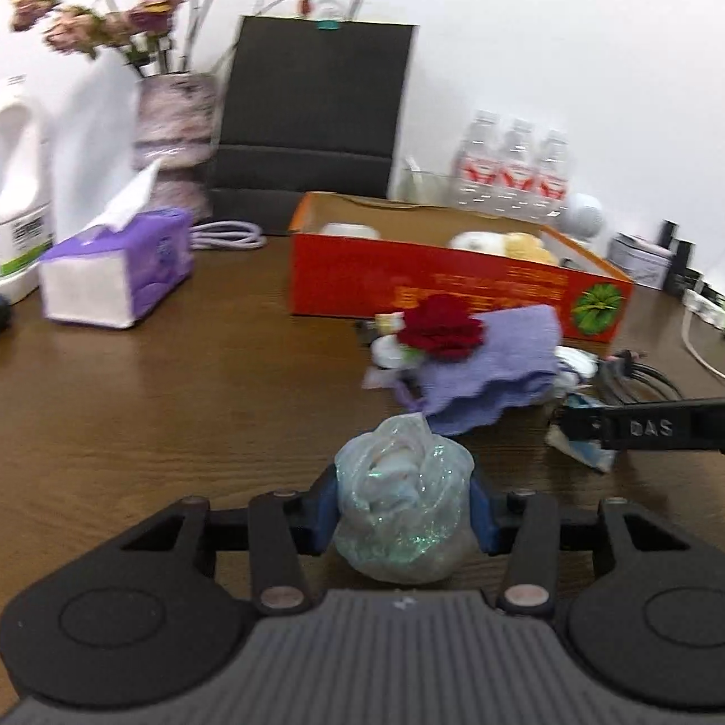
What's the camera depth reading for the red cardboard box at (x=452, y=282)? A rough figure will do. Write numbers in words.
thirty-three centimetres
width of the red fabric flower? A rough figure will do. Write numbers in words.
five centimetres
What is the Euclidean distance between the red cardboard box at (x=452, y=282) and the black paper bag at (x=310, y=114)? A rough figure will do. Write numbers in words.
thirty-four centimetres
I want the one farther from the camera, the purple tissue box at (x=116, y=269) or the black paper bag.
the black paper bag
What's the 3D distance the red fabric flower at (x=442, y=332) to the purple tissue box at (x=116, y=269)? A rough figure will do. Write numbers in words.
twenty-four centimetres
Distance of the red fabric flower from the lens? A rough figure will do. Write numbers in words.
twenty-seven centimetres
